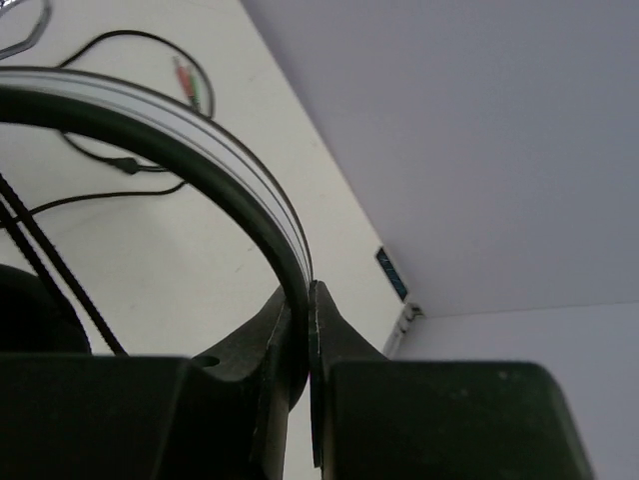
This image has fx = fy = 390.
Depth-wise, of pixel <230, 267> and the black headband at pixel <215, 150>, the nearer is the black headband at pixel <215, 150>.
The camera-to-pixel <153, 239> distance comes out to 15.6 in.
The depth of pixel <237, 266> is 18.2 in.
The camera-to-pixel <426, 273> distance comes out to 27.3 in.
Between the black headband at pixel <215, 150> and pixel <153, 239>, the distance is 12.7 in.
